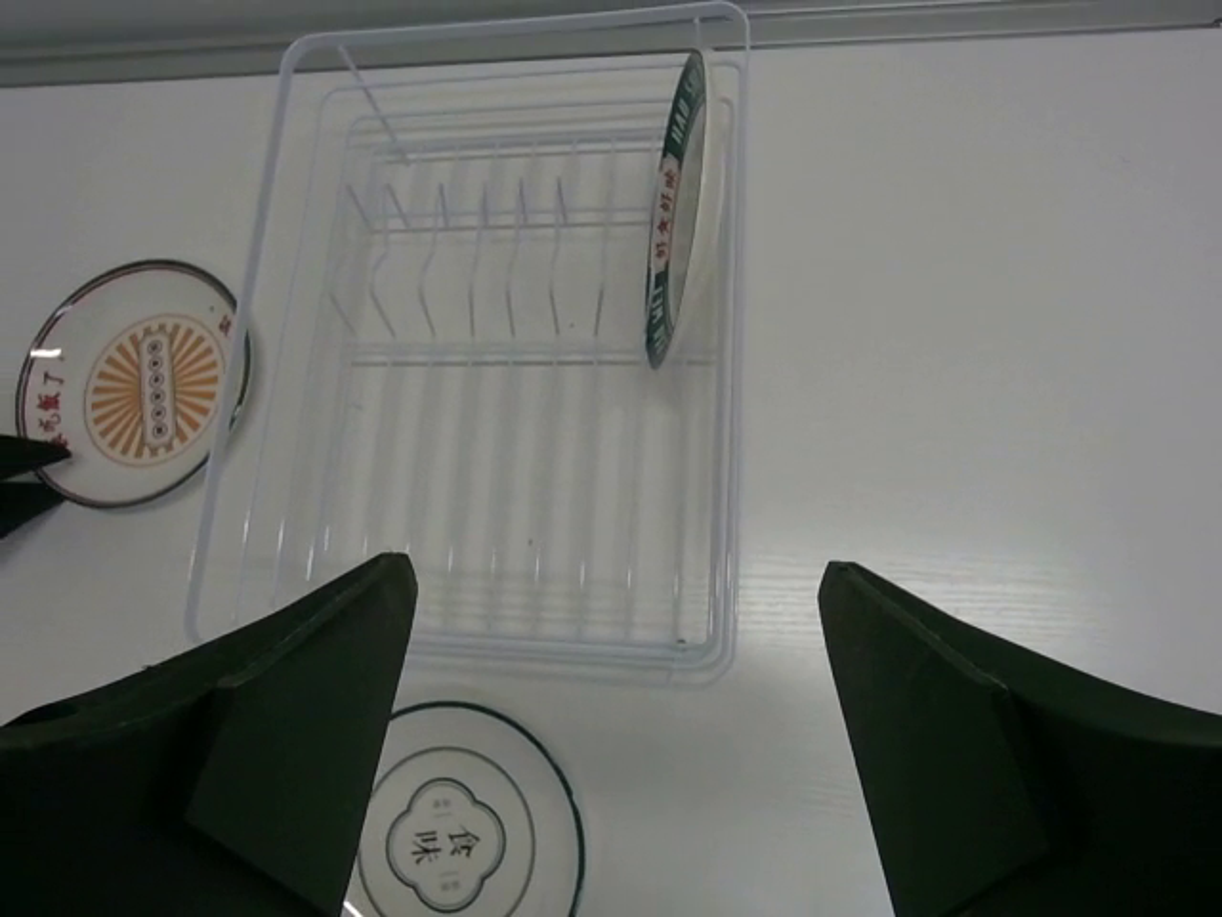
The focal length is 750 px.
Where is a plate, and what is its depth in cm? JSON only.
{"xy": [121, 383], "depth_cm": 59.0}
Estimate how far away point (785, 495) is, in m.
0.494
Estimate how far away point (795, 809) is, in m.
0.451
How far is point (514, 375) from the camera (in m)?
0.543
